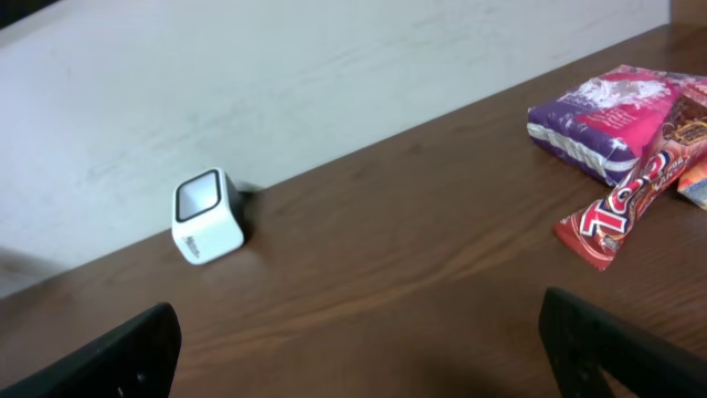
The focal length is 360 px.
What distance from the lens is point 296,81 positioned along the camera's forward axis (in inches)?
21.79

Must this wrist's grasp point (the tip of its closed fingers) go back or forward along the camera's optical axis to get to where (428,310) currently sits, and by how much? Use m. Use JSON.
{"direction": "forward", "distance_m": 0.212}

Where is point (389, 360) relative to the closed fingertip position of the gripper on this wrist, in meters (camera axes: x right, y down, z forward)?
(0.031, 0.094, 0.187)

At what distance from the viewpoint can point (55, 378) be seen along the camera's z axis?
0.202ft

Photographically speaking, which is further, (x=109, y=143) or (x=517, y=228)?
(x=109, y=143)

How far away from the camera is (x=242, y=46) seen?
1.709ft

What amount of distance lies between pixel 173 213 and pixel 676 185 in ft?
1.88

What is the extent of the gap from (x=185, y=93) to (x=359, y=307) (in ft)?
1.39

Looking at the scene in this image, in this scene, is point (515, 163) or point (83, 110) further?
point (83, 110)

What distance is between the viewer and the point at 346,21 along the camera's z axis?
519 mm

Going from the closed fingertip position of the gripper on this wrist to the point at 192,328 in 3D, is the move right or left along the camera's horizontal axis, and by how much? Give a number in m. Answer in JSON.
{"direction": "left", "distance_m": 0.178}

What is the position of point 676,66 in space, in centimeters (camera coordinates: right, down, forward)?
(42.7, -17.1, 46.5)

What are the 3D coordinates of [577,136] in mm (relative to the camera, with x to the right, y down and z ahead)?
(223, -60, 350)

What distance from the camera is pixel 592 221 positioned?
282mm

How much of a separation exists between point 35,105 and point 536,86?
76.9cm

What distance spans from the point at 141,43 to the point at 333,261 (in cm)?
41.3

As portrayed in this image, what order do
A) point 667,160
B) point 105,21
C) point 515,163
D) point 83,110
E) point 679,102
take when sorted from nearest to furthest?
point 667,160 → point 679,102 → point 515,163 → point 105,21 → point 83,110

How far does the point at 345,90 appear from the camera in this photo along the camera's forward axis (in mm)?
568

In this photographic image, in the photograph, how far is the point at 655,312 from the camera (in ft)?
0.78

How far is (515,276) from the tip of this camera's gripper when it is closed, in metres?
0.25

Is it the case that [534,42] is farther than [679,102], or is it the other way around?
[534,42]

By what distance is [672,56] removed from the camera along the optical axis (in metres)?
0.49

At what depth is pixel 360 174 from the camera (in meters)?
0.56

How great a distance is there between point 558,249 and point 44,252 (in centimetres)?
82.8

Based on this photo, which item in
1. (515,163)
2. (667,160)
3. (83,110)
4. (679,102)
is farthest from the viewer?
(83,110)

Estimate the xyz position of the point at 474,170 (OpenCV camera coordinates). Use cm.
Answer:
(15.5, -3.3, 44.8)

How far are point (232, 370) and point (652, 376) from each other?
34.2cm
